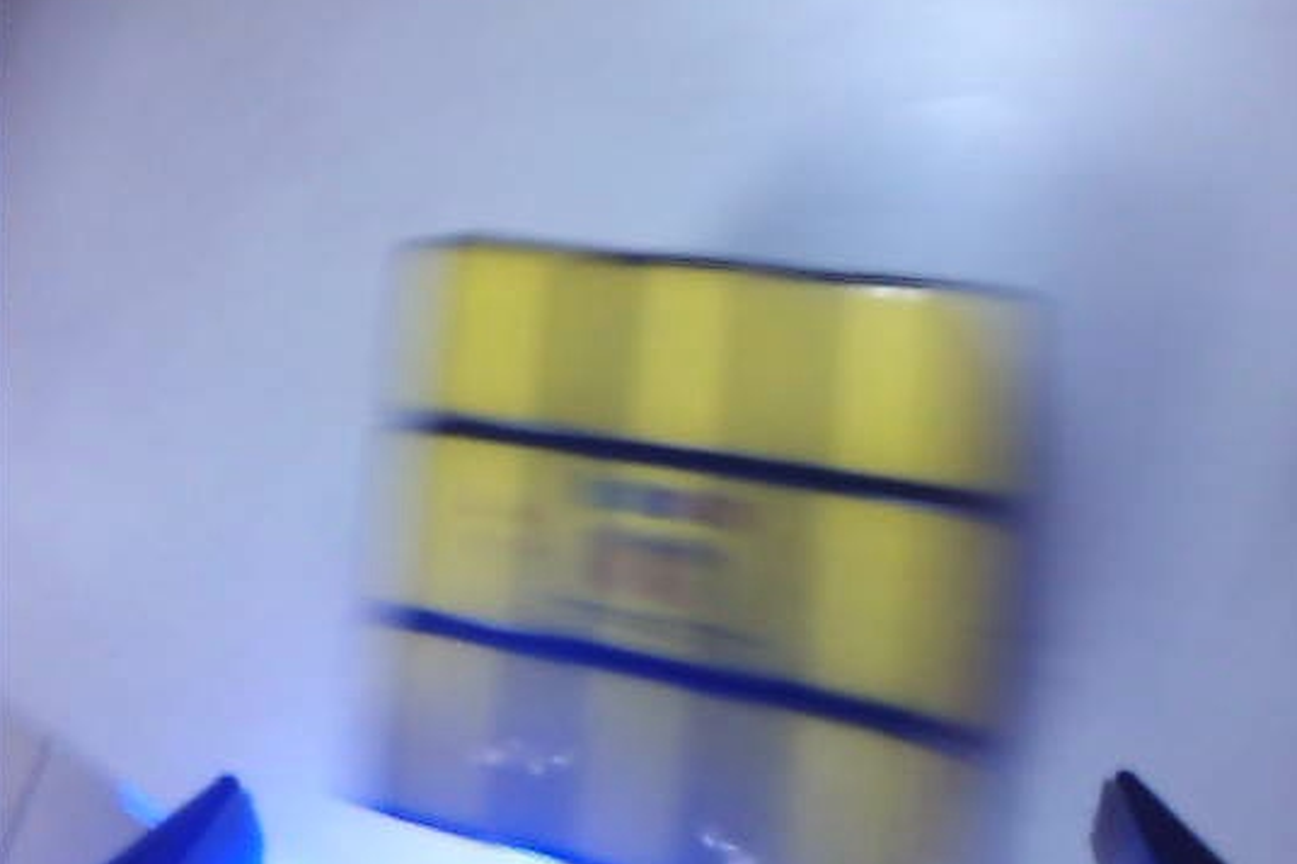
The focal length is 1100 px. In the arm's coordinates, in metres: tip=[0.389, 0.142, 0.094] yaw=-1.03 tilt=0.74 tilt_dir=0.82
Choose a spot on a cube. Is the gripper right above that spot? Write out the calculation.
Cube: at (695, 589)
Spot straight below the gripper: (699, 778)
Error right in the image ~ -0.001 m
Error up in the image ~ 0.017 m
Image right, in the arm's axes = (cos(yaw), sin(yaw)) = (cos(-1.03), sin(-1.03)) = (0.515, -0.857)
Image up, in the arm's axes = (-sin(yaw), cos(yaw)) = (0.857, 0.515)
Move = error right * image right + error up * image up = -0.001 * (0.515, -0.857) + 0.017 * (0.857, 0.515) = (0.014, 0.010) m
New position = tip + move = (0.389, 0.142) + (0.014, 0.010) = (0.403, 0.152) m
Distance to move = sqrt(0.014**2 + 0.010**2) = 0.017 m
Lined up (within 0.02 m)? 0.017 < 0.02, so yes
